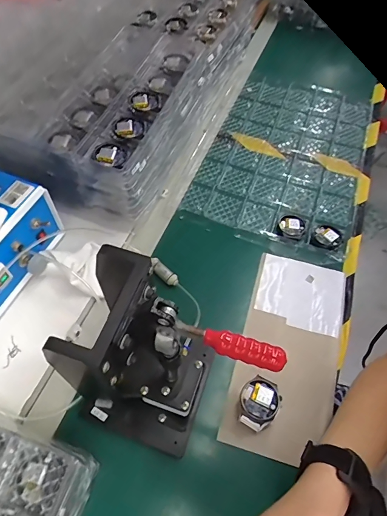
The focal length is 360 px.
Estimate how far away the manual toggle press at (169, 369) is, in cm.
34.3
